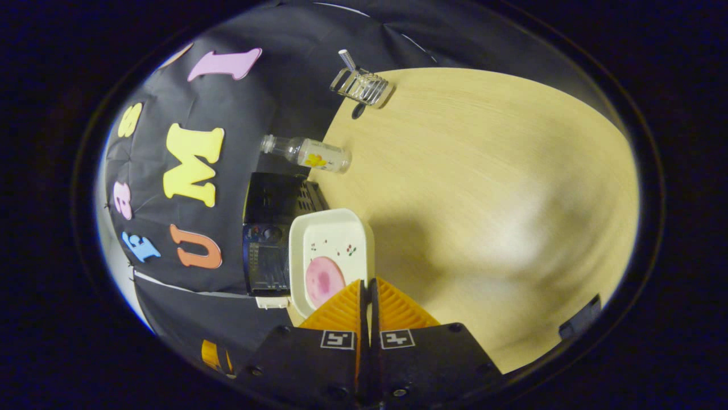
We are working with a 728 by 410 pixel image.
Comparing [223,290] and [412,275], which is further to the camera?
[223,290]

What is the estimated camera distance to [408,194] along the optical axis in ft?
0.657

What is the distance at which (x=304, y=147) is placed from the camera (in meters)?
0.265

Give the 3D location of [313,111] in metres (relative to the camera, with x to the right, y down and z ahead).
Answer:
(-0.156, -0.343, 0.466)

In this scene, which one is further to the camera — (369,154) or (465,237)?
(369,154)

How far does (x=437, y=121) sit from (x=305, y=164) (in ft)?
0.731

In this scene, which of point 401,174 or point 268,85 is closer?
point 401,174

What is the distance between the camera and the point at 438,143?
17.0cm

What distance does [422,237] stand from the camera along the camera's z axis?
0.179 metres

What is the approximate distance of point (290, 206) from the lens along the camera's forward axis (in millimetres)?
316

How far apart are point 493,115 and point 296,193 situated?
367 millimetres

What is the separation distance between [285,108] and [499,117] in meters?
0.540

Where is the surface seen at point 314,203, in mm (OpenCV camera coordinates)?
(-100, -15, 357)

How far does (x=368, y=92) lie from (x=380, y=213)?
227 mm

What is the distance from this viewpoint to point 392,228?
0.217 m

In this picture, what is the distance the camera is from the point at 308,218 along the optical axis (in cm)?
20.9

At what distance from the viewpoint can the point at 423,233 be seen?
0.178 meters
